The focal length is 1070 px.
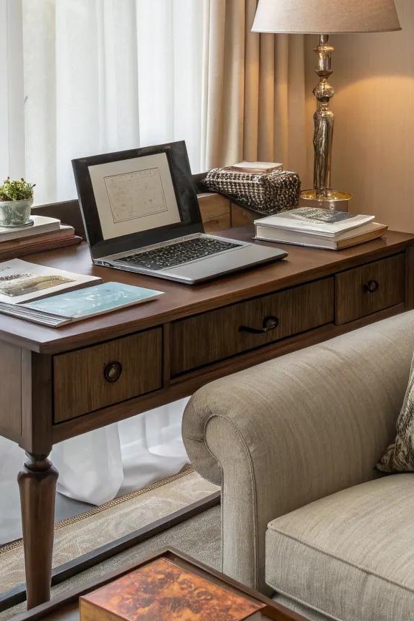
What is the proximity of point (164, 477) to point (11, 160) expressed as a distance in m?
1.00

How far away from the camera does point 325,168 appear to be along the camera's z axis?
2.78 meters

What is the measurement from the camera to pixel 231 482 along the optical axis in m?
1.83

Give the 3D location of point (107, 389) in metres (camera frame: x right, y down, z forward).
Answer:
(-0.17, 0.14, 1.88)

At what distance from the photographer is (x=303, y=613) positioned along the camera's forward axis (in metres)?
1.80

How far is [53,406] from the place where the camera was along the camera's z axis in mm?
1798

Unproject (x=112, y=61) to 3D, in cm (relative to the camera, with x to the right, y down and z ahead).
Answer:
(-26, -68, 287)

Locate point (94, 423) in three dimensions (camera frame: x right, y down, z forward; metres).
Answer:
(-0.20, 0.20, 1.88)

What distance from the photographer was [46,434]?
5.89ft

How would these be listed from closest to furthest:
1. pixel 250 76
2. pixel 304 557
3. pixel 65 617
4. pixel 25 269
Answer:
pixel 65 617, pixel 304 557, pixel 25 269, pixel 250 76

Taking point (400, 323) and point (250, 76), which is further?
point (250, 76)

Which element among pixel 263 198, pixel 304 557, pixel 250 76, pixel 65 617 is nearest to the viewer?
pixel 65 617

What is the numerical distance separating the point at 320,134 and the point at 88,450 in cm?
105

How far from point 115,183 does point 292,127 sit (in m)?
1.26

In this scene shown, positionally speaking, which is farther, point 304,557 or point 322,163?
point 322,163

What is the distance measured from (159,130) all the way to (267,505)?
5.12 ft

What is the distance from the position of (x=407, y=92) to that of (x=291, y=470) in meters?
1.77

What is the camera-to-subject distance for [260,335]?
2163mm

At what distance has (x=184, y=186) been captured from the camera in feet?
7.86

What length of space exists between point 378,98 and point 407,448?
1689mm

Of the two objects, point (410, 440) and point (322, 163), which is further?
point (322, 163)

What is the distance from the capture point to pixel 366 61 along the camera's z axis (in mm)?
3338

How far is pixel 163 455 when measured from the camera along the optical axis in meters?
3.15
